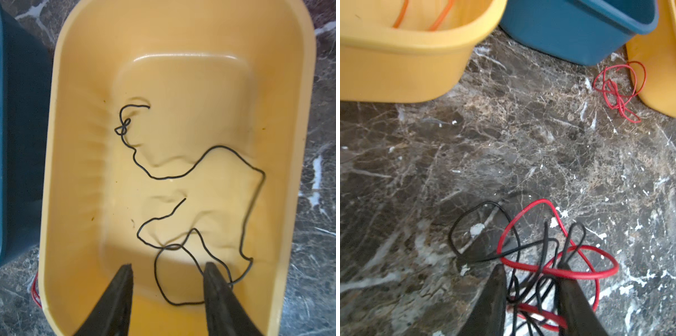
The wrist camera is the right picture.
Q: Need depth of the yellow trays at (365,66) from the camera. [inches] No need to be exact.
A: 3 inches
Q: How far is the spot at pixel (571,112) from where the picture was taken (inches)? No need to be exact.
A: 7 inches
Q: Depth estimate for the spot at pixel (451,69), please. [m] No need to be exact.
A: 0.10 meters
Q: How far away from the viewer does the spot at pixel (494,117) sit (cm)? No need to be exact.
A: 15 centimeters
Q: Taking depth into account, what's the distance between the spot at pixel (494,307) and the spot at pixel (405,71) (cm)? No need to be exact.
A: 10 centimeters
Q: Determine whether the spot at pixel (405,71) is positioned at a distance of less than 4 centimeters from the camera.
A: no
